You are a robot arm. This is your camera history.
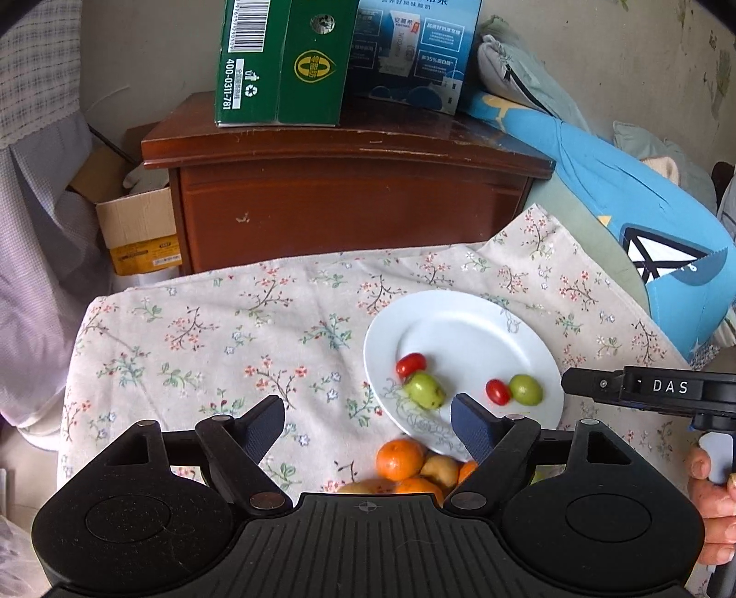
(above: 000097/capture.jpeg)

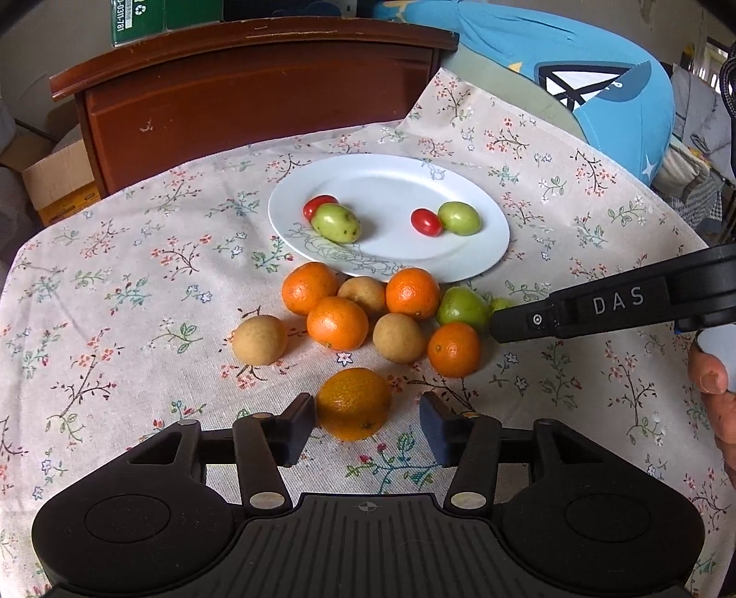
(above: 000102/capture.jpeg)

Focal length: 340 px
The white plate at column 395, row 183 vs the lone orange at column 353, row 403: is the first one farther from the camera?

yes

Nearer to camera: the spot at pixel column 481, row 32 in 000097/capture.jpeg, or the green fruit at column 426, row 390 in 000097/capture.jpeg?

The green fruit at column 426, row 390 in 000097/capture.jpeg, it seems.

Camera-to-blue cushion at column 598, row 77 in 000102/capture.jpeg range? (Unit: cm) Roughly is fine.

I'd estimate 23 cm.

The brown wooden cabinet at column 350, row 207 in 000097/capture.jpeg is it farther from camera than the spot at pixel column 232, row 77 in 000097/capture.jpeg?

yes

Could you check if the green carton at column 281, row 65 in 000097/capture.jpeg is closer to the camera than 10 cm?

no

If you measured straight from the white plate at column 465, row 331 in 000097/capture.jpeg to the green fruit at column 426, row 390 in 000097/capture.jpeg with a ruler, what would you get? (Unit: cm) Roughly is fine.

roughly 12 cm

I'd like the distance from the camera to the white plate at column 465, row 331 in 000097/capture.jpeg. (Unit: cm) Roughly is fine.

Close to 36 cm.

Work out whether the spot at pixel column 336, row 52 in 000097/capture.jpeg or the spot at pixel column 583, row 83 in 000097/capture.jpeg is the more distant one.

The spot at pixel column 583, row 83 in 000097/capture.jpeg is deeper.

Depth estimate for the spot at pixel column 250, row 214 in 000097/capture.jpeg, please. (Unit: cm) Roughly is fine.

About 33 cm from the camera.

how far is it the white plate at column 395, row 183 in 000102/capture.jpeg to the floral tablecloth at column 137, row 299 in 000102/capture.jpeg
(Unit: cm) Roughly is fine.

About 26 cm, straight-line.

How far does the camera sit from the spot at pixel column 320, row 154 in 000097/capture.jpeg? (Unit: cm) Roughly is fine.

Roughly 30 cm.

